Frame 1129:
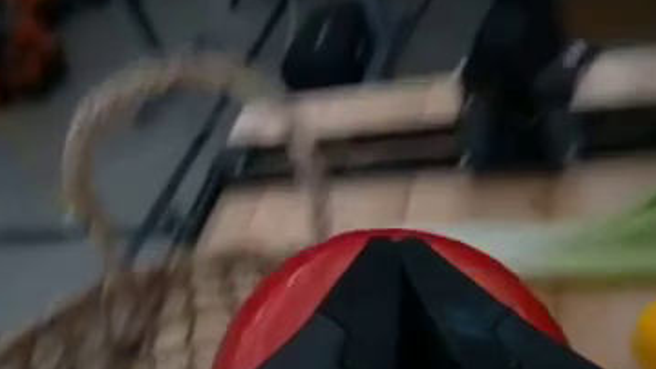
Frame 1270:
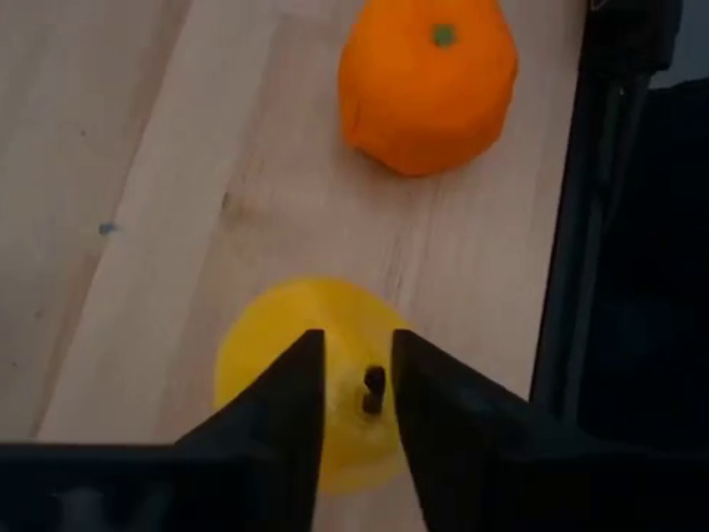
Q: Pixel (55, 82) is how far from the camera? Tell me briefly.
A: Somewhere near 0.22 meters.
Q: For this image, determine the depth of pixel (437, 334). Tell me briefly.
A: That's 0.22 meters.
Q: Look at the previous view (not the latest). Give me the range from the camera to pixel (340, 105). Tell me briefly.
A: Roughly 0.81 meters.
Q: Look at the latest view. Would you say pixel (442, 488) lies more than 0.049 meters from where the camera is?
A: Yes.
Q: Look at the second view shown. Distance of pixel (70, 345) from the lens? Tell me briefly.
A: I'd estimate 0.20 meters.
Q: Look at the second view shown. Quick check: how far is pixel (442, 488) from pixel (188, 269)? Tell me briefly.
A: I'd say 0.17 meters.
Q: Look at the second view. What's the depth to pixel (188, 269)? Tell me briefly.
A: It's roughly 0.21 meters from the lens.
